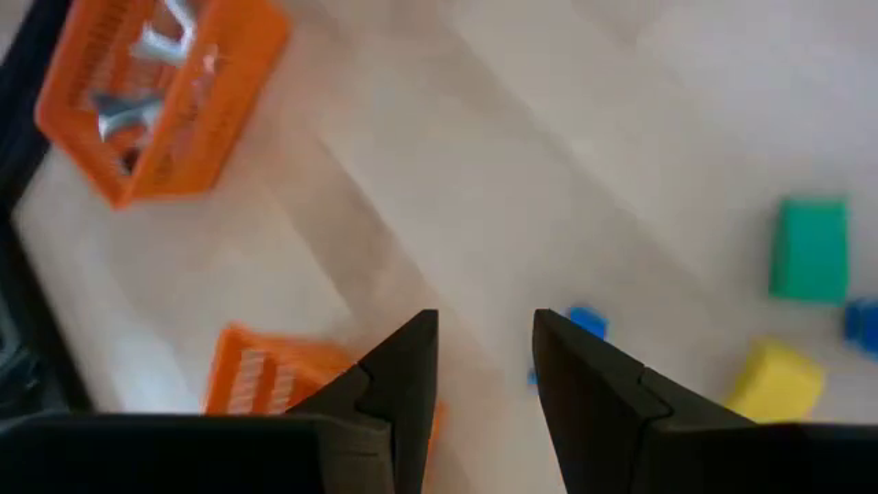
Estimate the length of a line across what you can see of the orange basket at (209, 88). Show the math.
True span ≈ 13.8 cm
Edges: (39, 103), (253, 103)
Span in pixels = 253 - 39 = 214 px
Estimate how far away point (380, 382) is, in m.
0.068
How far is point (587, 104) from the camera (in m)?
0.202
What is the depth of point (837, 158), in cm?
16.4
